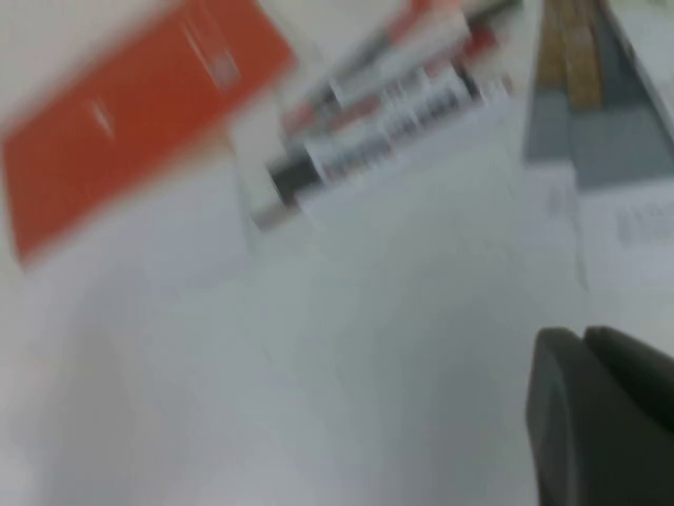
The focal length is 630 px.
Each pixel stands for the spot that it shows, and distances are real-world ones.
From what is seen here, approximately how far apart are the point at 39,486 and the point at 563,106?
17.03 inches

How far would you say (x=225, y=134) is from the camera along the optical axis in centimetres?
52.1

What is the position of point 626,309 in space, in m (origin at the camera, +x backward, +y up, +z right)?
(-0.316, -0.024, 0.146)

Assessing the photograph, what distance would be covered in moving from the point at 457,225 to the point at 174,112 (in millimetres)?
303

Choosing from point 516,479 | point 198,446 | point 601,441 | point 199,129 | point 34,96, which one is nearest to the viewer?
point 601,441

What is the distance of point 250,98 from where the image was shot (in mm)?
528

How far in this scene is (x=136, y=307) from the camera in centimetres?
48.3

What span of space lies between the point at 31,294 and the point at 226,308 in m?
0.215

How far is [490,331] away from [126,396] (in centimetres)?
25.8

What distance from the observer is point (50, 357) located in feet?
1.652

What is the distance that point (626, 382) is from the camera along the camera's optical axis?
0.093 meters

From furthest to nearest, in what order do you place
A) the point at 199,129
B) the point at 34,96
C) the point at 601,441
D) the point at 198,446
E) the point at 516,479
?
1. the point at 34,96
2. the point at 199,129
3. the point at 198,446
4. the point at 516,479
5. the point at 601,441

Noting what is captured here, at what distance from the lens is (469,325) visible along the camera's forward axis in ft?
1.146

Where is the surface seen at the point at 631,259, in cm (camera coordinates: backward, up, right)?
(-32.6, 0.0, 15.4)

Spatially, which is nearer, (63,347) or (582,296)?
(582,296)

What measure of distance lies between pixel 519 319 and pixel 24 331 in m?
0.403

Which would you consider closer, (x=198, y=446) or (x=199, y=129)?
(x=198, y=446)

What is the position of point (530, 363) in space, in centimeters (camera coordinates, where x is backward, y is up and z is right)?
(-32.5, -5.2, 10.3)

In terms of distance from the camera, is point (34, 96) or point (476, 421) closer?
point (476, 421)

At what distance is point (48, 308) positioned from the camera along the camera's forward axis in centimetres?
53.1

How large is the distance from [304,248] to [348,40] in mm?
191

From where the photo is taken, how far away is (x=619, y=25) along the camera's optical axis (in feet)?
1.254

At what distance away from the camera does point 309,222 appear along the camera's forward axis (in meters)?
0.436
